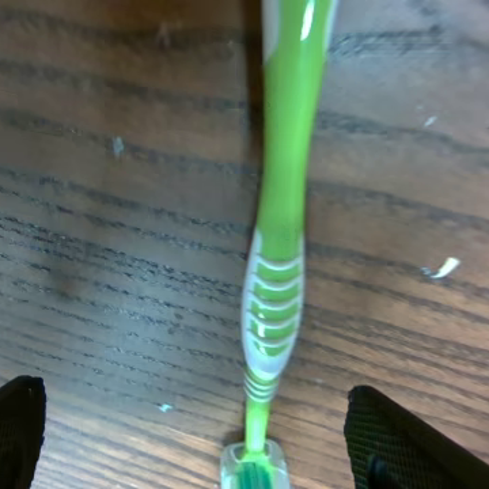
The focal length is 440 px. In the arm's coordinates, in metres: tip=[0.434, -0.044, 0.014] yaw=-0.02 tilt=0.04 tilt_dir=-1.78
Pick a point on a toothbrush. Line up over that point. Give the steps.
Toothbrush: at (277, 245)
Where the gripper would land: (190, 334)
Gap right in the picture ≈ 0.018 m
Gap up in the picture ≈ 0.029 m
Picture right, in the arm's axes = (cos(yaw), sin(yaw)) = (cos(-0.02), sin(-0.02)) = (1.000, -0.020)
Picture up, in the arm's axes = (-sin(yaw), cos(yaw)) = (0.020, 1.000)
Move = gap right × picture right + gap up × picture up = 0.018 × (1.000, -0.020) + 0.029 × (0.020, 1.000) = (0.019, 0.029) m
New position = tip + move = (0.434, -0.044) + (0.019, 0.029) = (0.453, -0.015) m
Distance to move = √(0.019² + 0.029²) = 0.035 m
Lined up before moving (within 0.02 m)? 0.035 ≥ 0.02, so no
